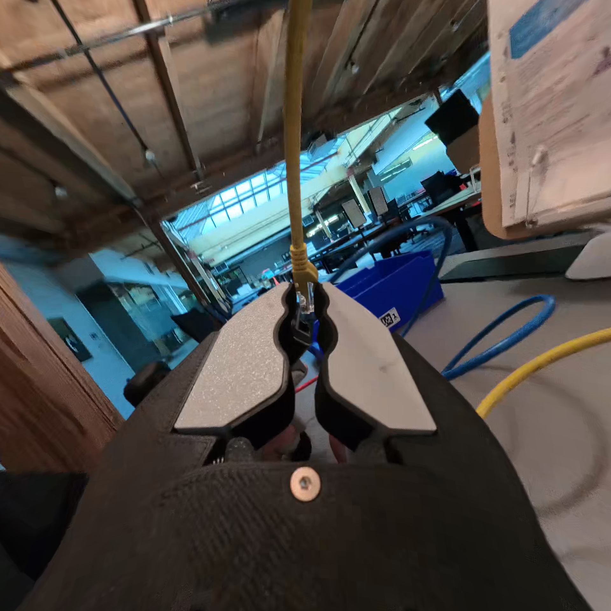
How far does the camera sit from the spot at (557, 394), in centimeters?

22.5 centimeters

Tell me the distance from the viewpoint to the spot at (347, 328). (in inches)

3.8 inches

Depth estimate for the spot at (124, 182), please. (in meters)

3.891 meters

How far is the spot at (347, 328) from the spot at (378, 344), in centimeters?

1.3 centimeters

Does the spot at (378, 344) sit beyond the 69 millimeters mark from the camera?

Yep

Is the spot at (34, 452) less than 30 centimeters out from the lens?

Nope

